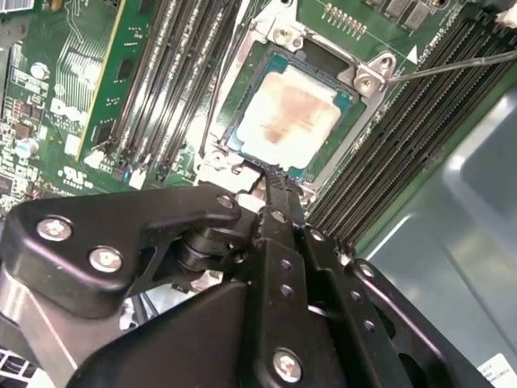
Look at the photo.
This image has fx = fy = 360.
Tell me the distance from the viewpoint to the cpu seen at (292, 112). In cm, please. That's 17.7 centimetres.
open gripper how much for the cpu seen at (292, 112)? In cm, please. Around 4.5 centimetres, I'd say.
